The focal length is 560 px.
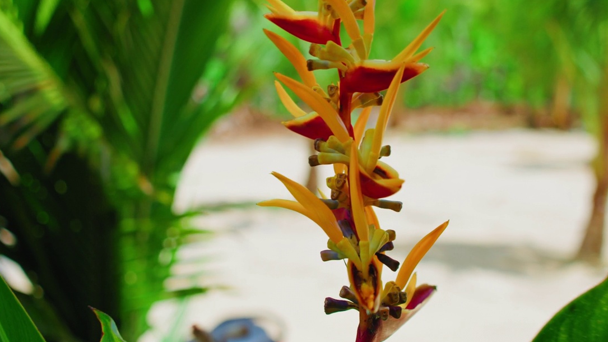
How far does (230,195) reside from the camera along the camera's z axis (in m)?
5.85

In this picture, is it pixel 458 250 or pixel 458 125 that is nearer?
pixel 458 250

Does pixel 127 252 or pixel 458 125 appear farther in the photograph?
pixel 458 125

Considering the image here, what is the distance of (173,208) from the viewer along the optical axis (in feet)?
3.75

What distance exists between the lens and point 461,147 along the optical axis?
8.78 meters

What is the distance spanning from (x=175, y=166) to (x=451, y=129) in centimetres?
1004

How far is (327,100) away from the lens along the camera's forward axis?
25 cm

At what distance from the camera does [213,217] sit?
5288mm

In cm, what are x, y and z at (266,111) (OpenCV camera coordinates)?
(-75, -119, 1118)

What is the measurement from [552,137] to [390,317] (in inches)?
411

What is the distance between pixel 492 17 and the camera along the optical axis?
9660 millimetres

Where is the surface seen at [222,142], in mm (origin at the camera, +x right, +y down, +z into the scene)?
(-1403, -496, 9582)

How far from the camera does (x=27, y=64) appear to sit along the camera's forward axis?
0.84 metres

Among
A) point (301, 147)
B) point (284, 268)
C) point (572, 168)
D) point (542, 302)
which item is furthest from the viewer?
point (301, 147)

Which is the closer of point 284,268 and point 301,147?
point 284,268

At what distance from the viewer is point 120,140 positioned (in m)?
1.00

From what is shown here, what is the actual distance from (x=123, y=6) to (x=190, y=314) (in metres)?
2.10

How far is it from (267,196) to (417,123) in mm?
6225

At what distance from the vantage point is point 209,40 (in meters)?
1.02

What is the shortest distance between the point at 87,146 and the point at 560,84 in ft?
34.7

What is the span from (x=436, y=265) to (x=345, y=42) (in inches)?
81.2

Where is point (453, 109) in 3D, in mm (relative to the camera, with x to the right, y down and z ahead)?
(3283, -1365, 12252)

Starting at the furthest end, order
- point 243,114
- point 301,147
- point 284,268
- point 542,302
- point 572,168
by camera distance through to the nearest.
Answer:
point 243,114 → point 301,147 → point 572,168 → point 284,268 → point 542,302
